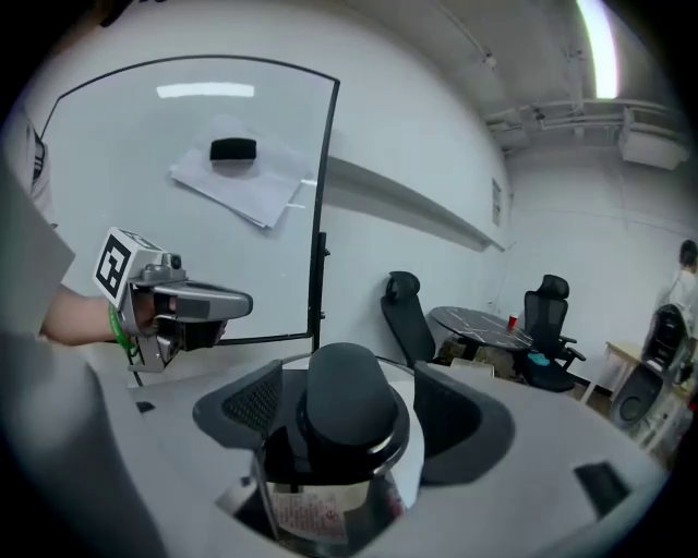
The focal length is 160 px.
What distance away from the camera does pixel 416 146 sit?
0.726 m

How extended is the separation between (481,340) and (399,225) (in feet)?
2.742

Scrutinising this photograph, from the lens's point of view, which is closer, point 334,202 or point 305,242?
point 305,242

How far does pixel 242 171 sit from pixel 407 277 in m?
0.924

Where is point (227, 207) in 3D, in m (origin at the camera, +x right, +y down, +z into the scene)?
(-0.288, -0.180, 0.316)

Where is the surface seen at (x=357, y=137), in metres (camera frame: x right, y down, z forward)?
(0.033, -0.626, 0.569)

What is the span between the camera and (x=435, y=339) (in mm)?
1491

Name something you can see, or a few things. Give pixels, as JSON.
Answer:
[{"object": "black knob", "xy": [346, 405]}]

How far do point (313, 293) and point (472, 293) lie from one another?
197.5cm

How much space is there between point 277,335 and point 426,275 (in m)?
1.105

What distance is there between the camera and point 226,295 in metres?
0.148

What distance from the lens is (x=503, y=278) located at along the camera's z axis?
1.883m

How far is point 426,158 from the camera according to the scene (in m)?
0.778

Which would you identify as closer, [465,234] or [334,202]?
[334,202]

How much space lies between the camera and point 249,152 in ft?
0.928

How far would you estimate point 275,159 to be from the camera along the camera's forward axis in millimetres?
338

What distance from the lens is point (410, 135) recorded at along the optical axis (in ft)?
2.282

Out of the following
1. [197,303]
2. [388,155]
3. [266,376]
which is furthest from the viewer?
[388,155]
